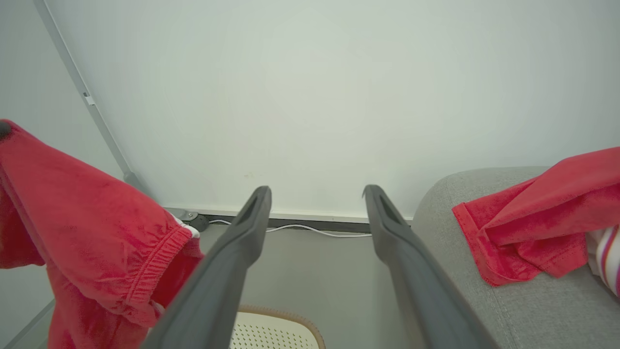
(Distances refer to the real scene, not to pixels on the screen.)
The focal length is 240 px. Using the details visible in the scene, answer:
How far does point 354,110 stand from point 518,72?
1.006 ft

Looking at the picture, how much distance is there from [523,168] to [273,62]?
1.636 feet

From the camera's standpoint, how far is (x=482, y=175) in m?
0.378

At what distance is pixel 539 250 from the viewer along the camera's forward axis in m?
0.222

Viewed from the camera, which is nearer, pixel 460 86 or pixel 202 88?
pixel 460 86

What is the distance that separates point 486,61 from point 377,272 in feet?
1.667

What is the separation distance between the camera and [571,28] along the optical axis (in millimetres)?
369

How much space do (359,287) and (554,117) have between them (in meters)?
0.540

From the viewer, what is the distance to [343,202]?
0.680 m

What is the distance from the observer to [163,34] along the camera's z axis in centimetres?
51.6

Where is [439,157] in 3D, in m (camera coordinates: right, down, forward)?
(0.301, -0.037, 0.553)

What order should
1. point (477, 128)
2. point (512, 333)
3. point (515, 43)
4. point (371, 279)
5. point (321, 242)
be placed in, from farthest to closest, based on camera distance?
point (321, 242) → point (371, 279) → point (477, 128) → point (515, 43) → point (512, 333)

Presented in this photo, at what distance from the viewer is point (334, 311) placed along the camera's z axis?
0.525 m

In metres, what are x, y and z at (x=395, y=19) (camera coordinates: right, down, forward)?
(0.153, -0.276, 0.423)

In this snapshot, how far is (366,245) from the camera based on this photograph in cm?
66.9

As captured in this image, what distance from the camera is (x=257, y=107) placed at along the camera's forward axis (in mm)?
572

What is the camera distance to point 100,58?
1.872 feet

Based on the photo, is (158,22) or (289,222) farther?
(289,222)

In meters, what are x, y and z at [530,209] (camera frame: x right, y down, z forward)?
(0.198, 0.033, 0.209)

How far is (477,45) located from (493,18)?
4.5 cm

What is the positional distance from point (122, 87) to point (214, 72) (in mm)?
274

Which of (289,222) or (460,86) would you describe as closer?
(460,86)

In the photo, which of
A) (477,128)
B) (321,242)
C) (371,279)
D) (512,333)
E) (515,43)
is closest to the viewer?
(512,333)
